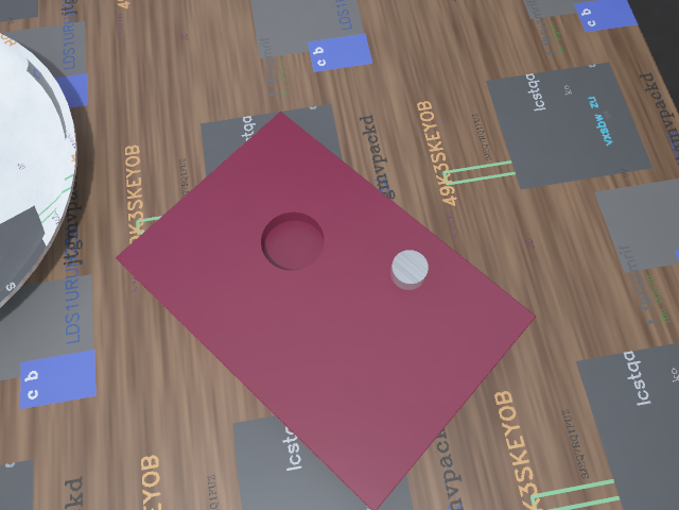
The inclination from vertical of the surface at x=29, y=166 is 90 degrees.
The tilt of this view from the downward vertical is 21 degrees.
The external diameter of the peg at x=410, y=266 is 18mm.
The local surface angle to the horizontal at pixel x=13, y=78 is 30 degrees.
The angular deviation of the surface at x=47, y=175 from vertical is 66 degrees.
